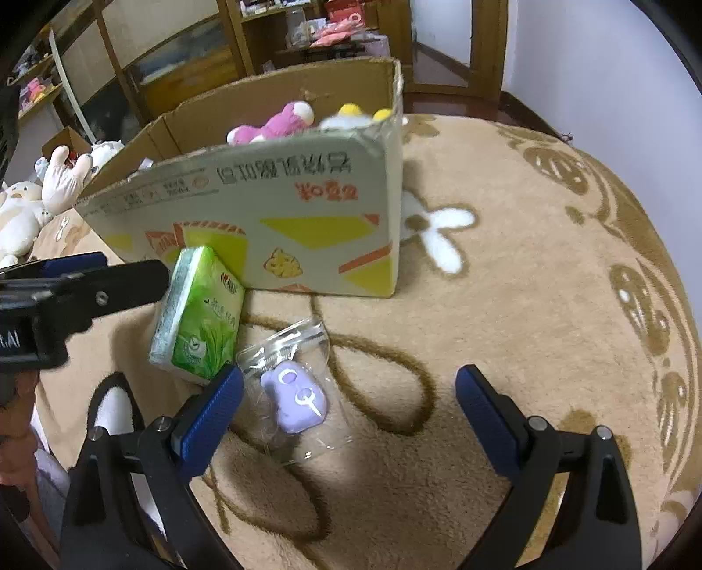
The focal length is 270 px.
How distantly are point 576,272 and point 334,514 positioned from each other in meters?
0.226

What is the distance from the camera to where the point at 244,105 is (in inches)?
7.39

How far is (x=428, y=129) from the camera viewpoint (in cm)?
26.7

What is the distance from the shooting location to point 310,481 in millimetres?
116

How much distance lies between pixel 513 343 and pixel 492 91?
6.838ft

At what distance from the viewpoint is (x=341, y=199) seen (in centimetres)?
10.3

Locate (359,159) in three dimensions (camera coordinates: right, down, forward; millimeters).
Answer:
(4, -46, 86)

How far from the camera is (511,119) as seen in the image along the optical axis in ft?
4.049

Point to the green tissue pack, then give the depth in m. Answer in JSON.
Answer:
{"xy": [198, 316], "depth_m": 0.127}

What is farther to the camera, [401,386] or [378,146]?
[401,386]

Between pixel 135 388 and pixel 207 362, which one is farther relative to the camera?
pixel 135 388

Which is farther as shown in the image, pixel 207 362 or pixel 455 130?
pixel 455 130

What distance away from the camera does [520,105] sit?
118.9cm

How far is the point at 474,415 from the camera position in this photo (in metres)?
0.087

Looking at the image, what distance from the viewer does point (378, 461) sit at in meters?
0.117

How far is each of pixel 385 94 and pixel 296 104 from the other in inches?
2.73

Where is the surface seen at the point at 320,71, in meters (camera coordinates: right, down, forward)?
(-0.023, -0.173, 0.160)

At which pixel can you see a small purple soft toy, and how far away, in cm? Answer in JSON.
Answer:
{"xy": [296, 397], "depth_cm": 12.9}

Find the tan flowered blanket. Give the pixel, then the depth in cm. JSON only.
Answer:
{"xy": [549, 272], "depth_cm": 15.5}

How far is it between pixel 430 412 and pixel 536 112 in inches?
72.93
